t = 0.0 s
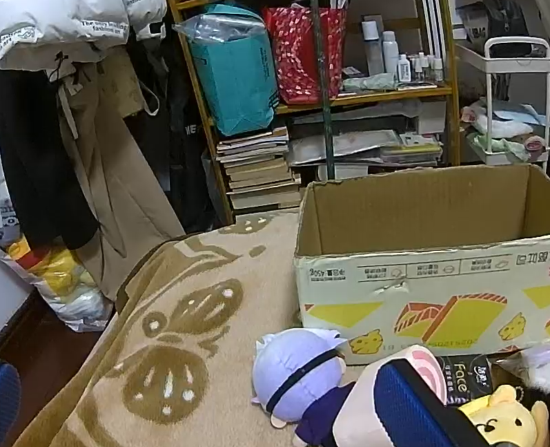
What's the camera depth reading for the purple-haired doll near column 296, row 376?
About 28.9 cm

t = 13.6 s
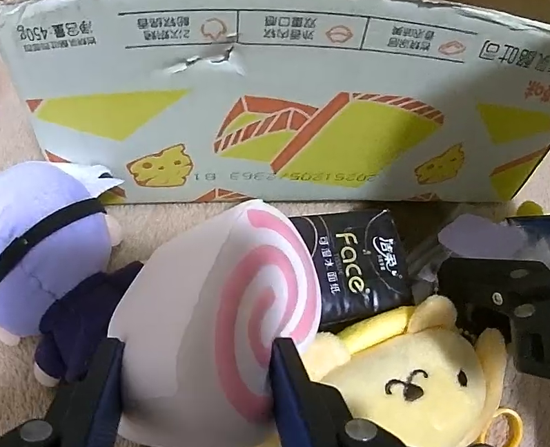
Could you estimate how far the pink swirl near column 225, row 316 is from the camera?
About 10.1 cm

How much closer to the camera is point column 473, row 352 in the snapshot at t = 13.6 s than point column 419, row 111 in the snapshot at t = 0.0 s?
97.9 cm

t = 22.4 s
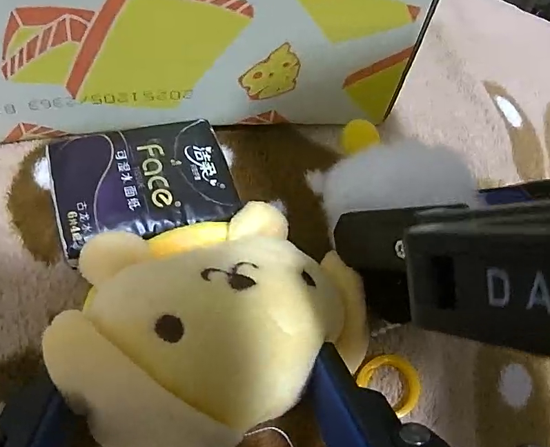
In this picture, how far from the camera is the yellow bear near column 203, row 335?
About 9.3 cm

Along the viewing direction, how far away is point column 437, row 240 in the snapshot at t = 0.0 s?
About 43.5 cm

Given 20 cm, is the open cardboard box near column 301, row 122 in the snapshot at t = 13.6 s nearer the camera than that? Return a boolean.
True

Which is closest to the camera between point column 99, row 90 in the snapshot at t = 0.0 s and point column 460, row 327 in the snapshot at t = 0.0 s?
Point column 460, row 327 in the snapshot at t = 0.0 s

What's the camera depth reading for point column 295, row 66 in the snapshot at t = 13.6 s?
About 13.5 cm

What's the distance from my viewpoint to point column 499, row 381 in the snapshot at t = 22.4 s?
About 15.9 cm

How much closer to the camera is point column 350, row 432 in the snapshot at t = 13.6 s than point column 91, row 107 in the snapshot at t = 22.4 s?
7.6 cm

